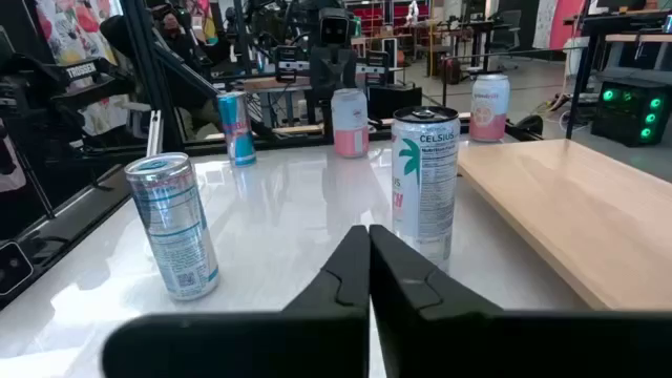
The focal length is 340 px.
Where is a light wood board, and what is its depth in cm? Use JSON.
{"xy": [582, 204], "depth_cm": 34.7}
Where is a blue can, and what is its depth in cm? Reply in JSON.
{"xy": [232, 101], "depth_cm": 61.2}
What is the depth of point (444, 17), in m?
4.532
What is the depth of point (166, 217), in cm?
28.7
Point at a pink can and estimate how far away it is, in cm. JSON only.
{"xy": [490, 92], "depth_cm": 62.7}
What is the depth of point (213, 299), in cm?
32.7
